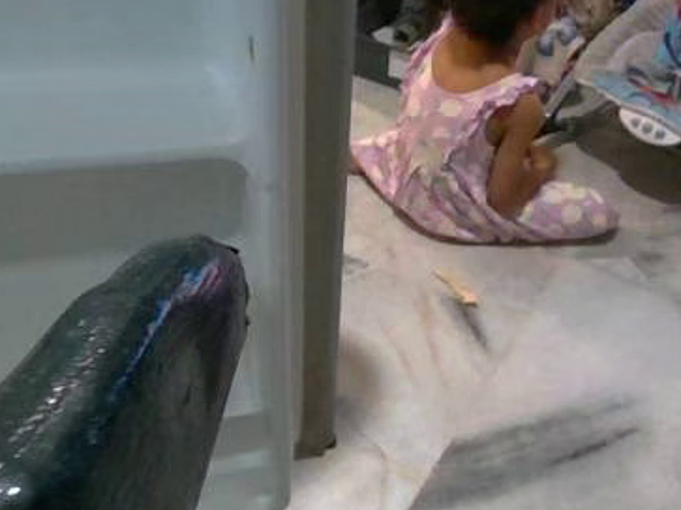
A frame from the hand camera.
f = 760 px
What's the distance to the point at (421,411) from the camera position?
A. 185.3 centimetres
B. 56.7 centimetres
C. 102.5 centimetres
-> C
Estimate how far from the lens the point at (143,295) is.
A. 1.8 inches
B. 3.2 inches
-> B
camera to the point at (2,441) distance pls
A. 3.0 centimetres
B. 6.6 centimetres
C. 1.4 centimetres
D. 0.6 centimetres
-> B
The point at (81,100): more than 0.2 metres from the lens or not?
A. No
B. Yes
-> B
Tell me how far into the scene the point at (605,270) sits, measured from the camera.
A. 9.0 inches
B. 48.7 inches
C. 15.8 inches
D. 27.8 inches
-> B
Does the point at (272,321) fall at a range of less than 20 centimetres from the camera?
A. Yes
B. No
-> B
